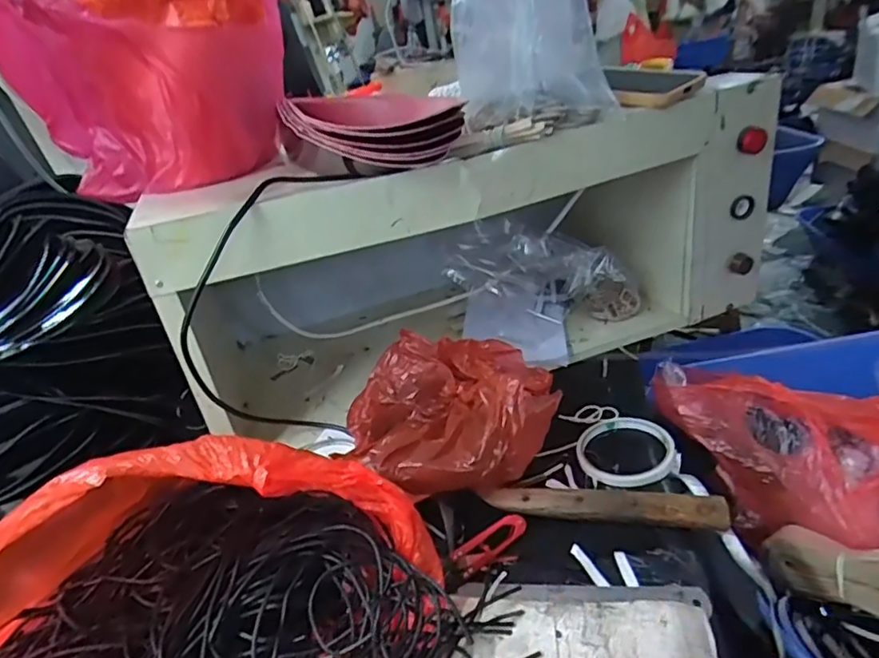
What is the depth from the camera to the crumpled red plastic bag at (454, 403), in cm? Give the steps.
Edge pixels: (347, 412), (556, 410)
Actual span parallel to the image plane ≈ 20.0 cm
Apparent span = √((556 - 347)² + (412 - 410)²) = 209 px
Focal length ≈ 580 px
Depth = focal length × actual span / apparent span = 580 × 20.0 / 209 = 55.5 cm
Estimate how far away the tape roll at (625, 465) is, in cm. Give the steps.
Edge pixels: (575, 453), (678, 453)
Actual span parallel to the image plane ≈ 9.6 cm
Apparent span = 678 - 575 = 103 px
Depth = focal length × actual span / apparent span = 580 × 9.6 / 103 = 54.1 cm
